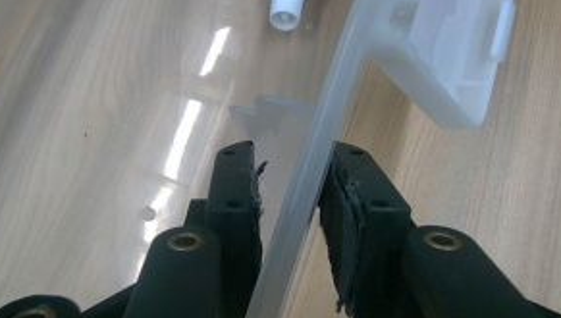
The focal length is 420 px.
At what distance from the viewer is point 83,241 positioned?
17.8 cm

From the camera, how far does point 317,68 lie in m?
0.197

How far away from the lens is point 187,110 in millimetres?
195

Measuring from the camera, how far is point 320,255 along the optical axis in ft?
0.551

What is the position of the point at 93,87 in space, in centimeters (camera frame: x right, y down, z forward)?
(-9.2, -3.5, 20.3)

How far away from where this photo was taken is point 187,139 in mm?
190

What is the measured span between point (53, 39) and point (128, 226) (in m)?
0.112

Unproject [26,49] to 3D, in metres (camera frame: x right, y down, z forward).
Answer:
(-0.133, -0.057, 0.214)

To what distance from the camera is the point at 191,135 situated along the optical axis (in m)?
0.190

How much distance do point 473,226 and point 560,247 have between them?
3.2cm

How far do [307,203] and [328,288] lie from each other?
3.47 inches

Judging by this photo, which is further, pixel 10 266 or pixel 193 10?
pixel 193 10

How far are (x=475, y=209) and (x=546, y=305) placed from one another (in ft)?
0.138

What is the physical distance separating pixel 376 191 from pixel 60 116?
0.568 feet

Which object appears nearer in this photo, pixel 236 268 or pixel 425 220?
pixel 236 268

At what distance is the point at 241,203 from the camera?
83 mm

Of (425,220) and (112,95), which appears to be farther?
(112,95)

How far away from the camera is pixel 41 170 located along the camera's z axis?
0.190m

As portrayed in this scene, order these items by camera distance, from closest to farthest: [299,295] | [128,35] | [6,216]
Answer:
[299,295] < [6,216] < [128,35]

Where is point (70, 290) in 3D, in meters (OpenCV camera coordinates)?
(-0.090, 0.056, 0.171)

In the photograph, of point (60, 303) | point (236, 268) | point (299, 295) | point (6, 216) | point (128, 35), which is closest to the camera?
point (60, 303)

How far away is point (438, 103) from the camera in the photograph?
0.391 ft

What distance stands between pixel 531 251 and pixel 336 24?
0.128 metres
